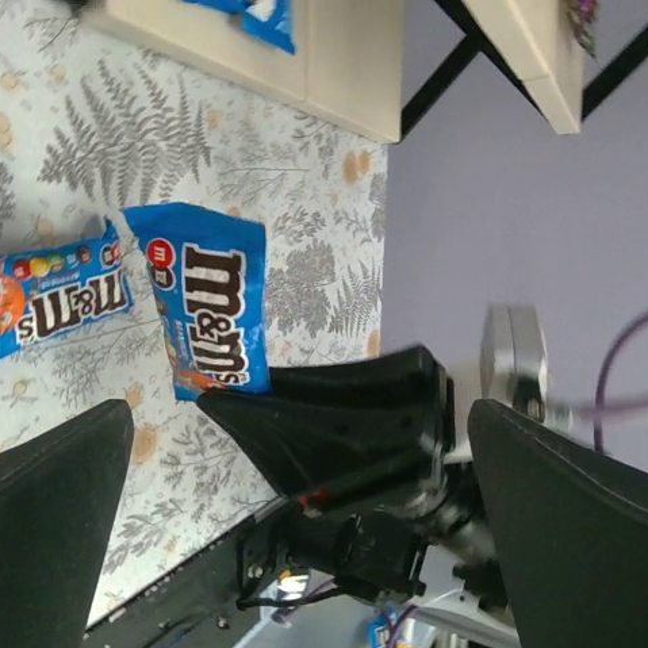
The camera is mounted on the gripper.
Input: Verify: width of the blue bags at (x=209, y=305) > 10 cm? Reply YES or NO.
Output: NO
